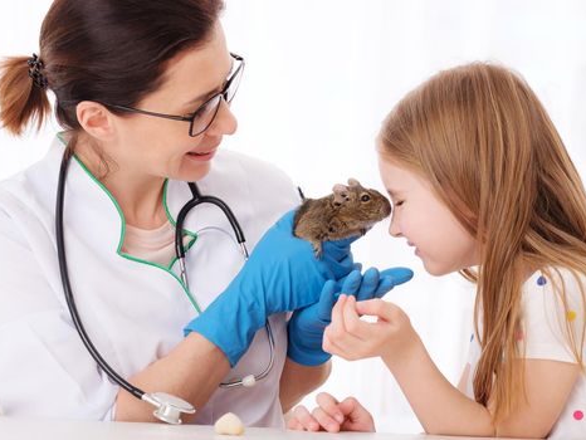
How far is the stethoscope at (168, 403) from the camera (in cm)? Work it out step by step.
Edge pixels: (69, 145), (146, 402)
Actual size ≈ 25.3 cm
Size in pixels = √((146 − 69)² + (402 − 145)²) = 268 px
Focal length ≈ 1630 px
Distance = focal length × actual size ÷ size in pixels = 1630 × 25.3 ÷ 268 = 153.9 cm
